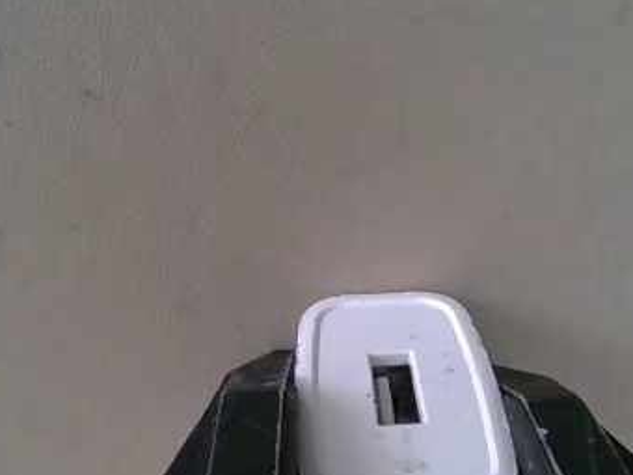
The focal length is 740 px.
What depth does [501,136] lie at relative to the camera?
0.093 m

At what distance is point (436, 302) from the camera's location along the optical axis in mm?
90

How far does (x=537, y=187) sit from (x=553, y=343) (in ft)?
0.083

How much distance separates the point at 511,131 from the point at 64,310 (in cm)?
6.4

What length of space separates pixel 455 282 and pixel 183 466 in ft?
0.158

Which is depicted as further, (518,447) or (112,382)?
(112,382)

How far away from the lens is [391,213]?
9.7 centimetres

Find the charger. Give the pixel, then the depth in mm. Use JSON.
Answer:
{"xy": [404, 421], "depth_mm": 82}

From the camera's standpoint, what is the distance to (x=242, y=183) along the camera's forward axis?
94 mm

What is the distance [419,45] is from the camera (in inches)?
3.47

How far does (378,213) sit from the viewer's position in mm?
97

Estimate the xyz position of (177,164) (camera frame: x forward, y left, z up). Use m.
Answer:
(0.093, 0.017, 0.009)

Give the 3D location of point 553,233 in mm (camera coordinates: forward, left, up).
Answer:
(98, -32, 0)

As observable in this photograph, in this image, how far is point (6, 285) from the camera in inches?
3.88

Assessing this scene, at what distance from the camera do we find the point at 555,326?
0.105 metres
